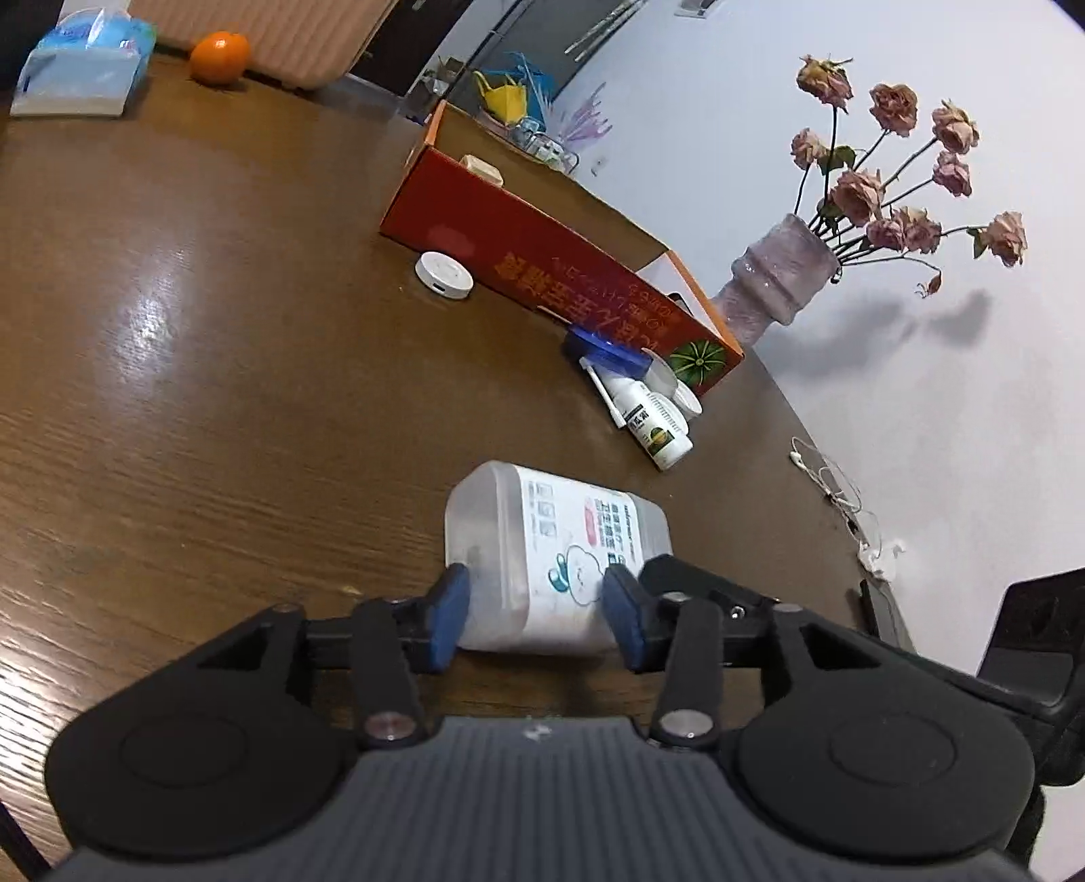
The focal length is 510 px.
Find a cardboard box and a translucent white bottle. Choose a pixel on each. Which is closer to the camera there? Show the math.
Cardboard box: at (540, 240), depth ≈ 33.1 cm
Translucent white bottle: at (536, 540), depth ≈ 15.1 cm
Comparison: 15.1 < 33.1
Closer to the camera: translucent white bottle
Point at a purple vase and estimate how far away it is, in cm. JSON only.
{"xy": [788, 264], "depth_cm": 67.0}
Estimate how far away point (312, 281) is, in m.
0.242
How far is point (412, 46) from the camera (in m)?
3.276
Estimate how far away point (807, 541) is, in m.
0.470
